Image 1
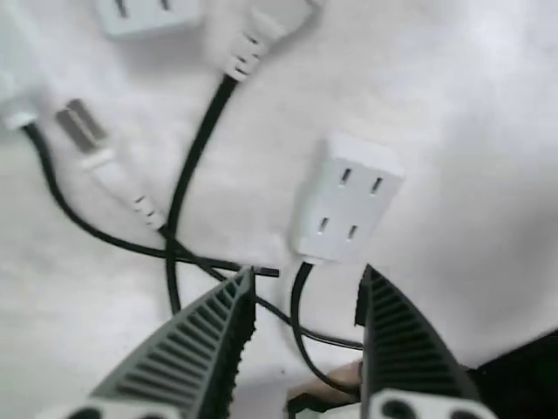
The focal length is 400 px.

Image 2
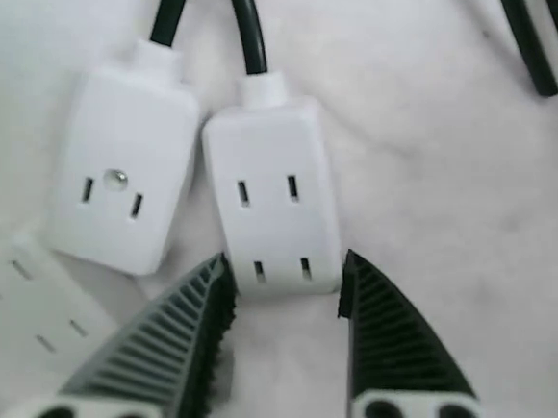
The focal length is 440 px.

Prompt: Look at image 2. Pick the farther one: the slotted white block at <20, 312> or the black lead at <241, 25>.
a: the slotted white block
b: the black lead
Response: a

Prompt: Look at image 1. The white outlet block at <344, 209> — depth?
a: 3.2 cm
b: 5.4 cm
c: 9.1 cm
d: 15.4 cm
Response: d

